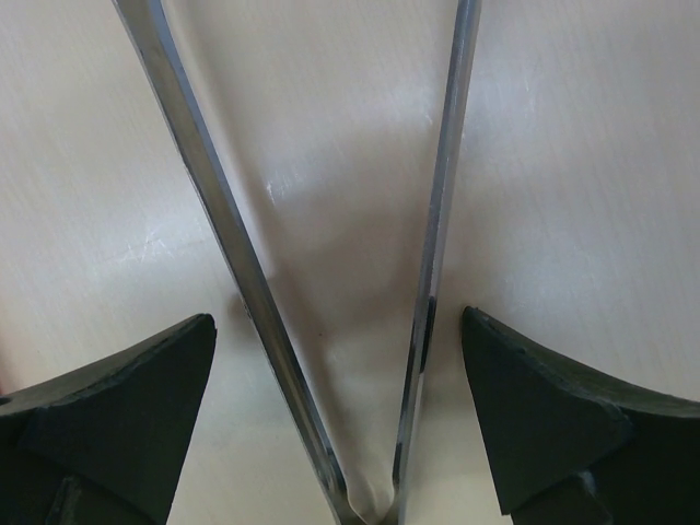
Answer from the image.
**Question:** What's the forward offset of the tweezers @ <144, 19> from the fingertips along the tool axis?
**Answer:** 7.1 centimeters.

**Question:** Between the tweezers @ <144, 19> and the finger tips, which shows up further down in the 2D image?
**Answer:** The finger tips.

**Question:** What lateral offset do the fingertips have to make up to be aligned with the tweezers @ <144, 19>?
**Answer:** 6.2 centimeters left.

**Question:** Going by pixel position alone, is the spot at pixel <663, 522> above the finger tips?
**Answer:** No.

